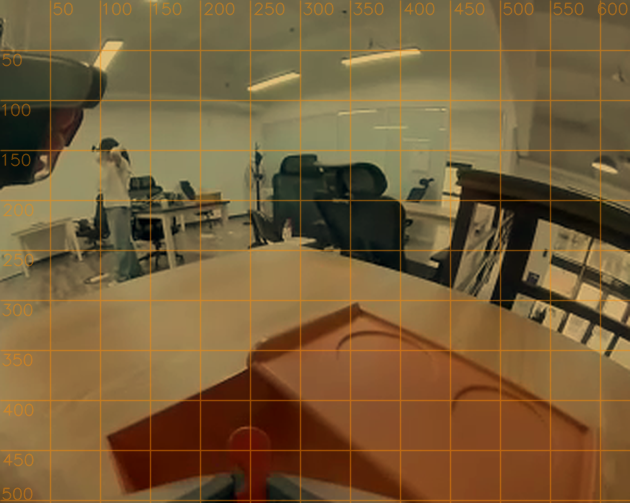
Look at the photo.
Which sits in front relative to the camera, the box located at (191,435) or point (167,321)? box located at (191,435)
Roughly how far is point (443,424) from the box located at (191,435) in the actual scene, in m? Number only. 0.19
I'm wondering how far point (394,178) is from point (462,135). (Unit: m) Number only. 1.40
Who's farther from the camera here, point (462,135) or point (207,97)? point (207,97)
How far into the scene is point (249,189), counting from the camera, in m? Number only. 6.24
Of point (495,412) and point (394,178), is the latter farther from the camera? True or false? true
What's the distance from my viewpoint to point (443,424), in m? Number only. 0.16
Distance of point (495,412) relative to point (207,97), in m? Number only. 6.75
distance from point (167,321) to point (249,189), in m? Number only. 6.18
